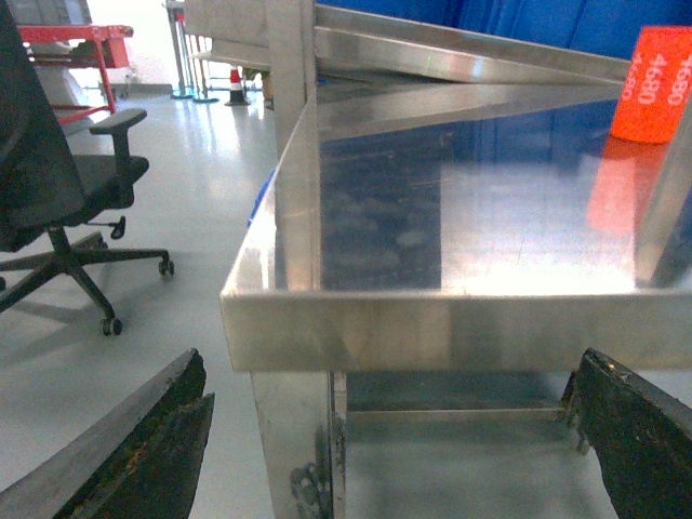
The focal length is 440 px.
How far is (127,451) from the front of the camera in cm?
6.9

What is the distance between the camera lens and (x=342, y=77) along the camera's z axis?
0.691 m

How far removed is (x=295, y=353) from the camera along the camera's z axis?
0.187m

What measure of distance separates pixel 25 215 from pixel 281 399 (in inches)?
51.26

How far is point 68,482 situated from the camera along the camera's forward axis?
0.201 ft

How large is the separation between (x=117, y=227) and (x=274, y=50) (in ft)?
3.488

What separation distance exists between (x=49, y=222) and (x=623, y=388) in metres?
1.447

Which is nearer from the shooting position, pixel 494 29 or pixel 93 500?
pixel 93 500

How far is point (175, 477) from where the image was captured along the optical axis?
8.1 cm

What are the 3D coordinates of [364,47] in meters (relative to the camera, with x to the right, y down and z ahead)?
(0.016, -0.327, 0.636)

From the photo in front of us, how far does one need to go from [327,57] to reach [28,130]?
0.910m

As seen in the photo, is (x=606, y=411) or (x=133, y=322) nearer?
(x=606, y=411)

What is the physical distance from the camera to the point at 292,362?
189 millimetres

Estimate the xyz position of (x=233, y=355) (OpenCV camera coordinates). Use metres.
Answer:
(-0.052, 0.037, 0.187)

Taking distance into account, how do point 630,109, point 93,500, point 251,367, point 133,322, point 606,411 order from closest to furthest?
point 93,500 → point 606,411 → point 251,367 → point 630,109 → point 133,322

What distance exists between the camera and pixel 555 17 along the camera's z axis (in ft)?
2.275

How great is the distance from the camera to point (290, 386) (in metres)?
0.221
